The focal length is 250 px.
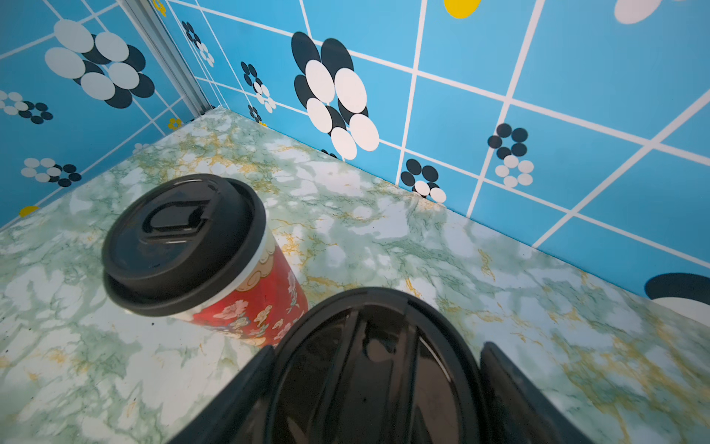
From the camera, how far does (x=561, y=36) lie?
0.184 metres

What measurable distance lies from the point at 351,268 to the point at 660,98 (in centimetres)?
30.1

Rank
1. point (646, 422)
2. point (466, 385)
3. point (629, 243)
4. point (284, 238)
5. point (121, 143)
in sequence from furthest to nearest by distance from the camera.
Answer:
point (121, 143) → point (284, 238) → point (629, 243) → point (646, 422) → point (466, 385)

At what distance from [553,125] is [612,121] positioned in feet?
0.128

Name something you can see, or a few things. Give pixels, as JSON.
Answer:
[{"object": "black-lid cup", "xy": [369, 385]}]

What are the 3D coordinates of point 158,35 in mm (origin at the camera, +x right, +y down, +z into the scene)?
(-430, -346, 504)

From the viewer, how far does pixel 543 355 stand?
9.61 inches

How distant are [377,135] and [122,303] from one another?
0.308 metres

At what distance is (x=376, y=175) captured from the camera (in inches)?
16.18

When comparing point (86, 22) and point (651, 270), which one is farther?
point (86, 22)

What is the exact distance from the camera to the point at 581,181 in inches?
9.43

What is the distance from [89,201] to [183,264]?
0.501m

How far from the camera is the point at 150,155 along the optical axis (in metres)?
0.489

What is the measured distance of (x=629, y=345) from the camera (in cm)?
24.4

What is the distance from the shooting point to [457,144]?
292 millimetres

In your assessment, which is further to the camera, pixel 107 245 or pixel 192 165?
pixel 192 165

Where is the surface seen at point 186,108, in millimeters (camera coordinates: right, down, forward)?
(-448, -249, 605)

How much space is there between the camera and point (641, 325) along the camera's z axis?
0.253m
